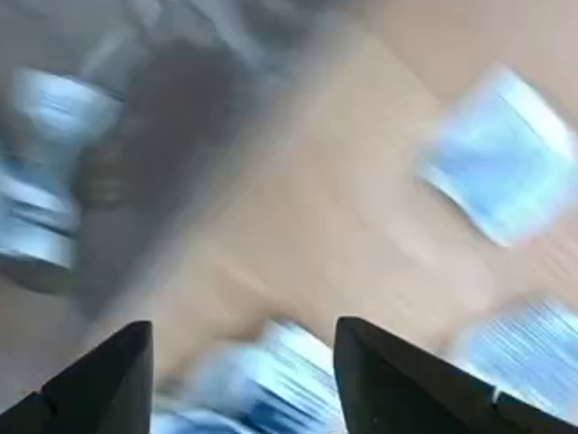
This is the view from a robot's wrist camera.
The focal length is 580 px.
**Question:** Is pixel (82, 165) more in the foreground than pixel (539, 261)?
(1) Yes (2) No
**Answer:** 1

**Question:** How much deeper does pixel (193, 222) sit in the image than pixel (462, 417)?
(1) 9.4 centimetres (2) 6.1 centimetres (3) 22.7 centimetres (4) 14.6 centimetres
**Answer:** 4

**Question:** Distance from pixel (395, 24) to pixel (539, 261)?
(1) 18.5 centimetres (2) 10.5 centimetres (3) 32.7 centimetres
**Answer:** 2

**Question:** Find the real distance, not the image one, between pixel (82, 165) and pixel (462, 417).
(1) 11.3 centimetres (2) 17.2 centimetres
**Answer:** 2

**Question:** Checking: how far is pixel (395, 24) from my camera right now?
(1) 11.2 centimetres (2) 21.2 centimetres
**Answer:** 2

**Question:** How much distance separates the camera from pixel (514, 331)?
(1) 11.9 centimetres (2) 94.6 centimetres (3) 23.8 centimetres (4) 47.4 centimetres
**Answer:** 3

